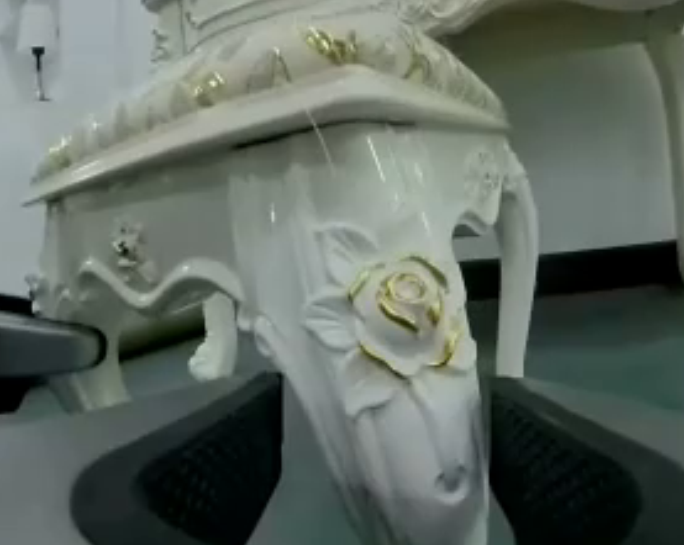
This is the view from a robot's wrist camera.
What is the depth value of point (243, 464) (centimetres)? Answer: About 8.4 cm from the camera.
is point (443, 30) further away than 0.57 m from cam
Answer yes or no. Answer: no
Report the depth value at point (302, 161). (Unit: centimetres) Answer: That's 9.0 cm.
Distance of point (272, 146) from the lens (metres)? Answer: Around 0.093 m.
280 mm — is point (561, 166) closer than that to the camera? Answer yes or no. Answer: no
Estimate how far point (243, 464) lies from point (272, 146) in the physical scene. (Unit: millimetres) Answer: I'd say 77 mm.
